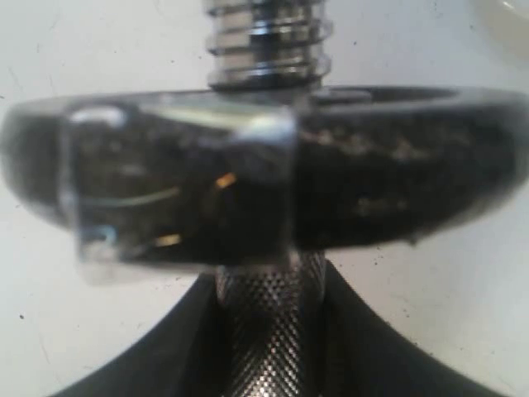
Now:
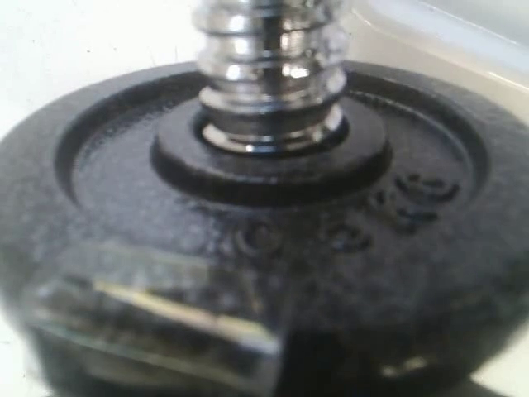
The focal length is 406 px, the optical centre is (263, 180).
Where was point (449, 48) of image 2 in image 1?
out of view
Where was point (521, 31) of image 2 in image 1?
out of view
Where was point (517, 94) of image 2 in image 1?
out of view
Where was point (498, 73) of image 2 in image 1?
out of view
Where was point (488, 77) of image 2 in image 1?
out of view
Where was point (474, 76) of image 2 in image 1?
out of view
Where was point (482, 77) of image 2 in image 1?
out of view
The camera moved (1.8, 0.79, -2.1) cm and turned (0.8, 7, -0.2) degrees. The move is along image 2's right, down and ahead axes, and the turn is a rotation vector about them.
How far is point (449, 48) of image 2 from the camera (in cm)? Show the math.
Match in image 1: out of view, so can't triangulate
Depth by eye ≈ 16.9 cm
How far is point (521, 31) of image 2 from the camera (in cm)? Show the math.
Match in image 1: out of view, so can't triangulate
Depth by eye ≈ 17.0 cm
